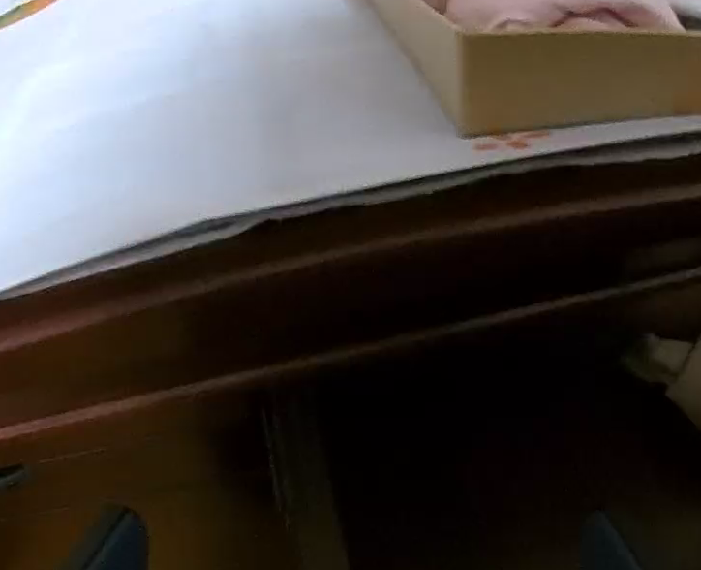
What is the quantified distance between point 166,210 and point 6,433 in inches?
3.67

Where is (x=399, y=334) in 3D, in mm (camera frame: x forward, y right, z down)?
(172, 14, 15)

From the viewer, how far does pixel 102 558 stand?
0.09 m

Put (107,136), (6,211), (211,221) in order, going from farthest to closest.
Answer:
(107,136) > (6,211) > (211,221)

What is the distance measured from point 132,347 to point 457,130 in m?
0.10

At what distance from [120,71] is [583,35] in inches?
6.99

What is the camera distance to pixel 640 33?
13.6cm

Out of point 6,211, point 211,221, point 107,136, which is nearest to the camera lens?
point 211,221

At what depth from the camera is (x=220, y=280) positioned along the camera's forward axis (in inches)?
5.27

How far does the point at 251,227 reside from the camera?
139 millimetres

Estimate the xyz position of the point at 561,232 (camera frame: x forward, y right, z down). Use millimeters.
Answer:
(143, 53, -14)

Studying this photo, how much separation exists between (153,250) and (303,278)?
0.04 metres

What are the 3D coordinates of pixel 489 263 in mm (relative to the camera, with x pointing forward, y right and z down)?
(145, 35, -6)

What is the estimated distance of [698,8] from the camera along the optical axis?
16.9 centimetres

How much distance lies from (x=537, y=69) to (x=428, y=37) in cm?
3.4

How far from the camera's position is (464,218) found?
0.14 meters

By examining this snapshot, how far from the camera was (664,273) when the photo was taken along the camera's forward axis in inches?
6.81

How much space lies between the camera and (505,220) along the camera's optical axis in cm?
13.9

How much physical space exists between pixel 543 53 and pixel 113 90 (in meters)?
0.16

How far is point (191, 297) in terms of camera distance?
0.436ft

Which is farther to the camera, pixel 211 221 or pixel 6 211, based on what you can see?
pixel 6 211

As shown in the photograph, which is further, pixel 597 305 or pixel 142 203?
pixel 597 305

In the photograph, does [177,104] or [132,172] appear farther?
[177,104]
